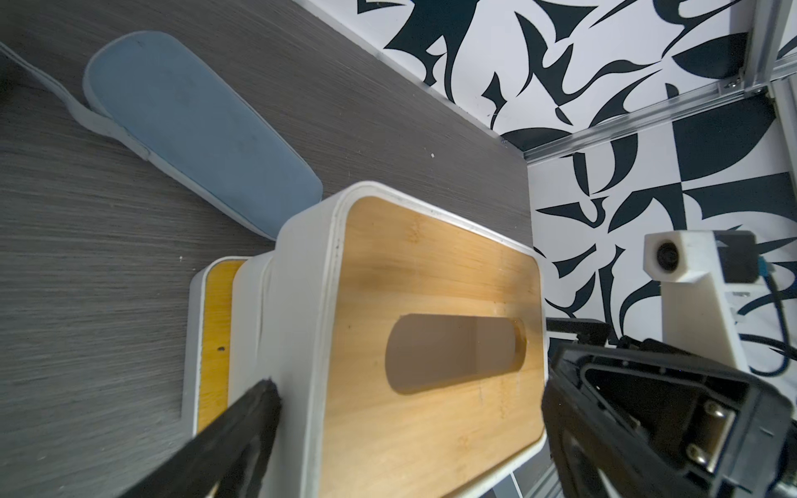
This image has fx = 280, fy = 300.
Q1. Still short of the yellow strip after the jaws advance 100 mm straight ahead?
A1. Nope.

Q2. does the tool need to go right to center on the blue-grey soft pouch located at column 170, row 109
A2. Nope.

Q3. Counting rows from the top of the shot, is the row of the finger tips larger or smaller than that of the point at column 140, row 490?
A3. Smaller.

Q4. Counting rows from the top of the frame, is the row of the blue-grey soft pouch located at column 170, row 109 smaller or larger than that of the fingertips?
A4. Smaller.

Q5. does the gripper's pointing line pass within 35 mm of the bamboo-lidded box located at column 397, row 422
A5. Yep.

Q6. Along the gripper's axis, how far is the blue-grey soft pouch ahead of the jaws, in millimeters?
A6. 162 mm.

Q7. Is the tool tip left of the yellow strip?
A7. Nope.

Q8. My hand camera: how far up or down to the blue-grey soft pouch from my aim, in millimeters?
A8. Up: 76 mm.

